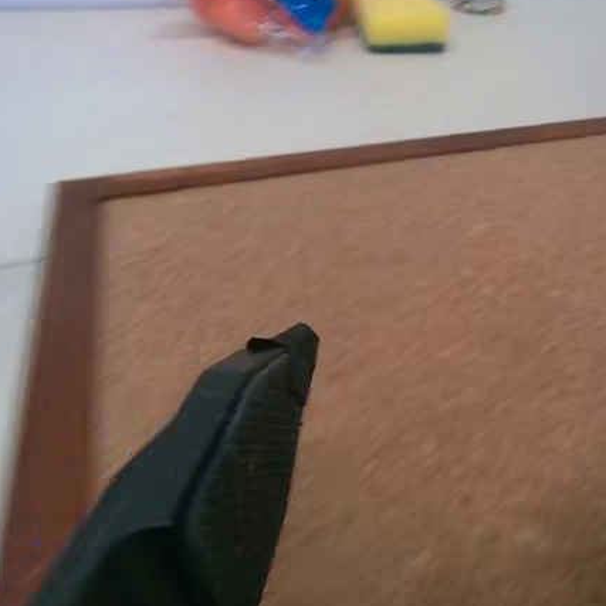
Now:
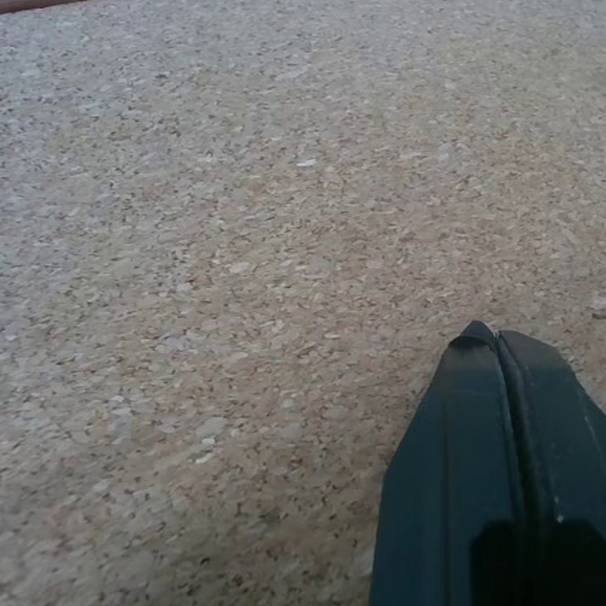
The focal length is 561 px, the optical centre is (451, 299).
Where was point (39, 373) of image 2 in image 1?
[329, 398]
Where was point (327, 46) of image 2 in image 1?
[499, 211]
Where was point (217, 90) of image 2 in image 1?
[428, 236]
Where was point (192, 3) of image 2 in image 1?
[409, 174]
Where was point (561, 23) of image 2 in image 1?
out of view
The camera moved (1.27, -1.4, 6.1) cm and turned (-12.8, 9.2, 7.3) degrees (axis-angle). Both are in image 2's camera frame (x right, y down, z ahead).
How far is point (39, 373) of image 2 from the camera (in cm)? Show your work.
Match in image 1: (329, 398)
Lens distortion: too large to triangulate
Estimated depth: about 9.6 cm
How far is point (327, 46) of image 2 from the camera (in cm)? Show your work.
Match in image 1: (499, 211)
Lens distortion: small
Without the rotation = (499, 211) rotated by (12.8, -9.2, -7.3) degrees = (388, 76)
Parallax in x = 388 - 327 = 61 px
Pixels from centre = 388 - 451 = -63 px
Depth = (focal length * move right - pixels from centre * move ahead) / parallax = (561 * 1.27 - (-63) * 6.1) / 61 = (712.47 - (-384.3)) / 61 = 1096.77 / 61 = 18.0 cm
